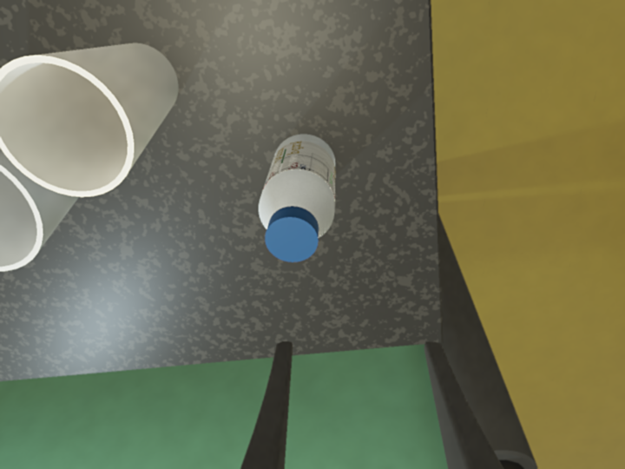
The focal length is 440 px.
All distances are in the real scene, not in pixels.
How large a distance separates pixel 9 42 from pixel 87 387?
2.318 feet

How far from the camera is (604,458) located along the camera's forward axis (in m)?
1.755

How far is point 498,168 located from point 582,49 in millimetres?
314

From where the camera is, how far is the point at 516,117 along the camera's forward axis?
42.22 inches

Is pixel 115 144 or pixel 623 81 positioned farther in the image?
pixel 623 81

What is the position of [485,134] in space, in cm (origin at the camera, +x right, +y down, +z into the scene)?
(42.8, -24.8, 109.7)

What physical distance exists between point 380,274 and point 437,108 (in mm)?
793

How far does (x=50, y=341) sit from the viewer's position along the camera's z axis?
0.463m

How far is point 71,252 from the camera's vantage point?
15.75 inches

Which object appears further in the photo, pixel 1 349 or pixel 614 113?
pixel 614 113

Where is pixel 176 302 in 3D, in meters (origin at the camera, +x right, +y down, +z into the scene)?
(-0.130, 0.065, 0.425)

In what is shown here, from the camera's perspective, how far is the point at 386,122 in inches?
12.72

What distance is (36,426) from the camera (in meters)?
0.774

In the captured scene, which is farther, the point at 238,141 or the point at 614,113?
the point at 614,113

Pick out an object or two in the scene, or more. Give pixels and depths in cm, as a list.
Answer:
- cup (80,118): 28.2 cm
- bottle (299,197): 25.8 cm

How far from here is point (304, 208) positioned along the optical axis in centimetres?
25.6

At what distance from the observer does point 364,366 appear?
2.488ft

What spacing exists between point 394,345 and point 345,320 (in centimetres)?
5.9
